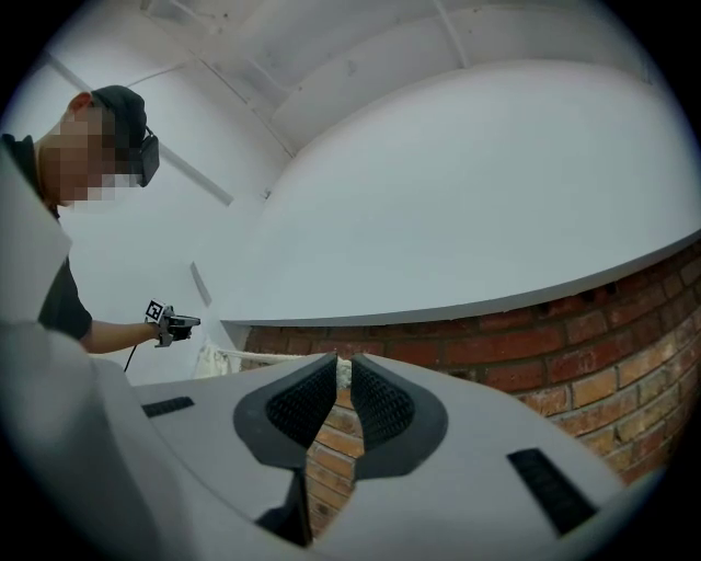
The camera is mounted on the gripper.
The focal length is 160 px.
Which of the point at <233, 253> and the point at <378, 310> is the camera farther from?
the point at <233, 253>
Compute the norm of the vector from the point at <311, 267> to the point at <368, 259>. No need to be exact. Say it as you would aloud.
one hundred fifty-eight millimetres
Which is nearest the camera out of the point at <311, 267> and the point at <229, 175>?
the point at <311, 267>
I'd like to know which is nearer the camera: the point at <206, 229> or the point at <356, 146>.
the point at <356, 146>
